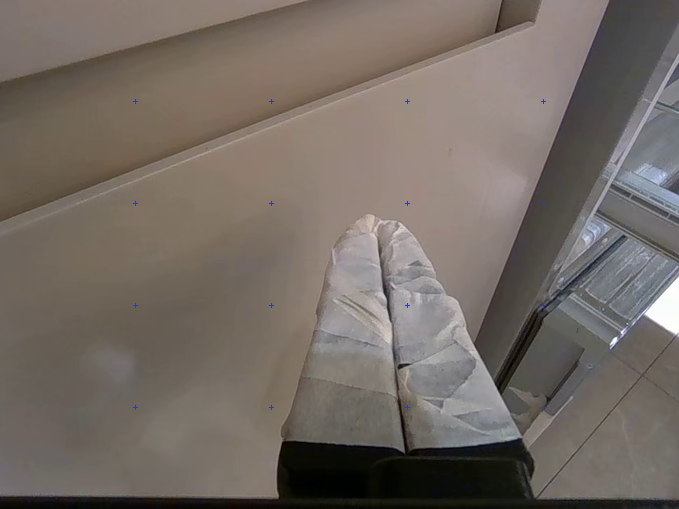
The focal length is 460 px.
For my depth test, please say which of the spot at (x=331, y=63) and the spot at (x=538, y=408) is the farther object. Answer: the spot at (x=538, y=408)
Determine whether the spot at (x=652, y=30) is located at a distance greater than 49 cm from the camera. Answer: no
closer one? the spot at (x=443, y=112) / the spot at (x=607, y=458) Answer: the spot at (x=443, y=112)
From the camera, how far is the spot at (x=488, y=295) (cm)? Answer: 50.2 cm
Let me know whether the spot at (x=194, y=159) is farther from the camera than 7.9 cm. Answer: yes
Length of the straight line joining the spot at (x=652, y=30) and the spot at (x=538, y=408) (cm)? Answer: 42.5 cm
